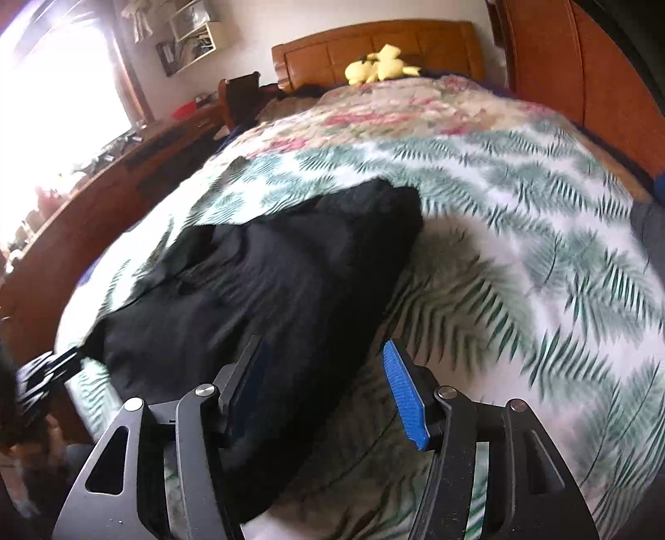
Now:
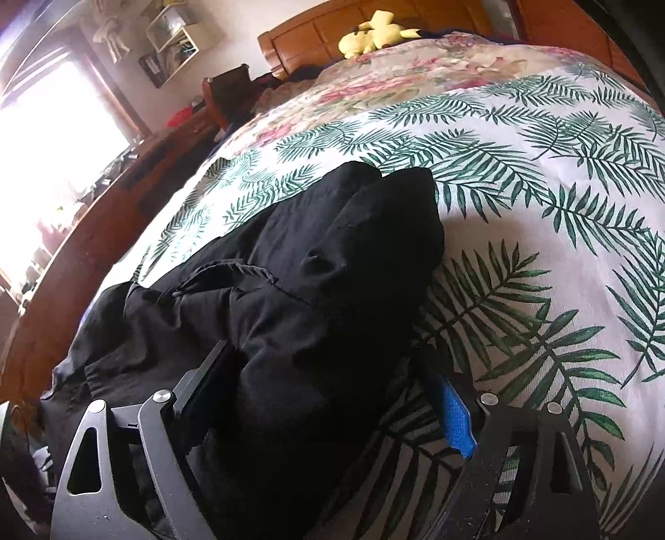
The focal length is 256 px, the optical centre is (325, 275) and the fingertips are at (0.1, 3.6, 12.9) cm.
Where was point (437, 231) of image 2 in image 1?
[415, 229]
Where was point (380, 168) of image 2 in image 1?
[391, 184]
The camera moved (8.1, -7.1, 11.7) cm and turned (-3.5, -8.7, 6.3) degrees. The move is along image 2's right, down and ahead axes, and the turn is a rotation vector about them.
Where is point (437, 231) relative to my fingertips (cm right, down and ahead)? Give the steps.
Match in image 1: (415, 229)
Lens distortion: too large to triangulate
Estimated depth ≈ 13.8 cm
Right of the camera ≈ 6.5 cm
Down from the camera ≈ -2.6 cm
From the fingertips = (right, down, depth) - fingertips = (6.5, -2.6, 13.8) - (0.1, 3.6, 12.9) = (6.4, -6.2, 0.9) cm
Is that point where the fingertips would close? no
